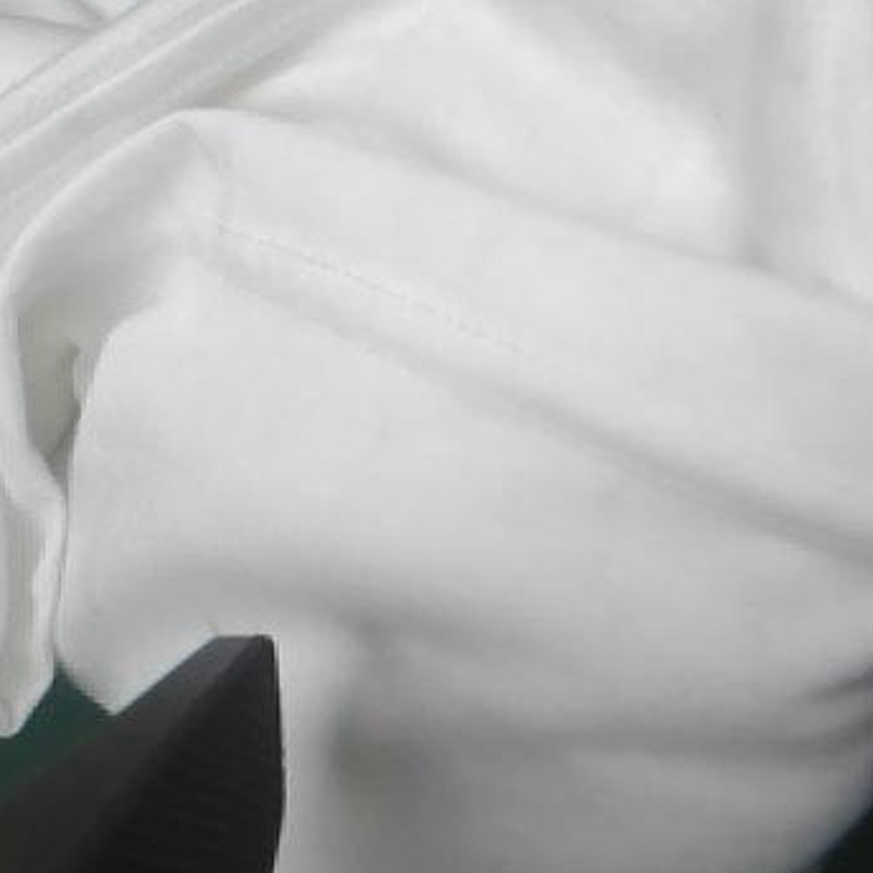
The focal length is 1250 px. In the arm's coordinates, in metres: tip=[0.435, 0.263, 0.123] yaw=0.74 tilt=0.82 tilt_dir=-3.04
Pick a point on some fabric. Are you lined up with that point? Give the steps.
Fabric: at (564, 305)
Going straight down, the gripper lands at: (594, 730)
Offset right in the picture ≈ -0.003 m
Offset up in the picture ≈ 0.042 m
Picture right, in the arm's axes = (cos(yaw), sin(yaw)) = (cos(0.74), sin(0.74)) = (0.738, 0.674)
Picture up, in the arm's axes = (-sin(yaw), cos(yaw)) = (-0.674, 0.738)
Move = offset right × picture right + offset up × picture up = -0.003 × (0.738, 0.674) + 0.042 × (-0.674, 0.738) = (-0.031, 0.029) m
Goal = tip + move = (0.435, 0.263) + (-0.031, 0.029) = (0.404, 0.292) m
Length of the move = √((-0.031)² + 0.029²) = 0.042 m
Lined up (within 0.02 m)? 0.042 ≥ 0.02, so no
